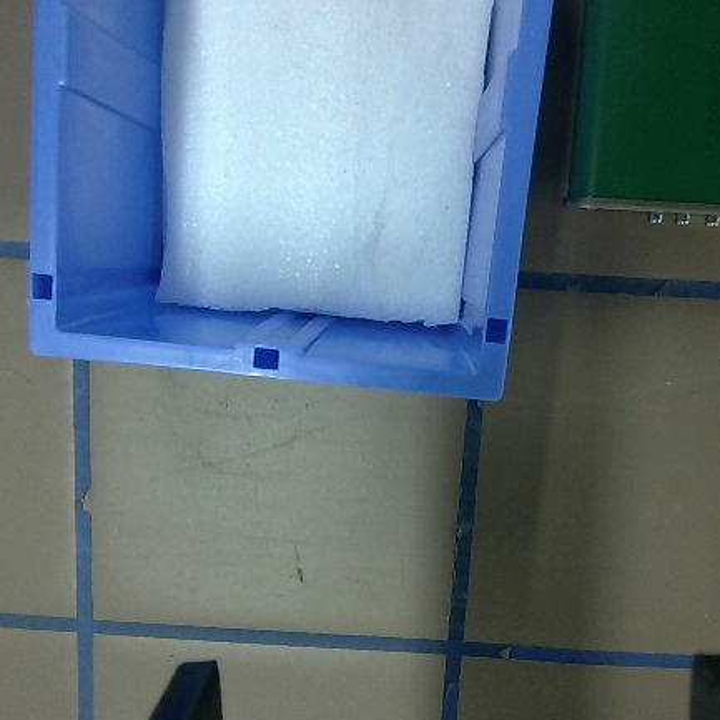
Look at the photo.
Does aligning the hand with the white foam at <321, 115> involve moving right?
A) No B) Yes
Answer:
A
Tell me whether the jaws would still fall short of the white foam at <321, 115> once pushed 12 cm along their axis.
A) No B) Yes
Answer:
B
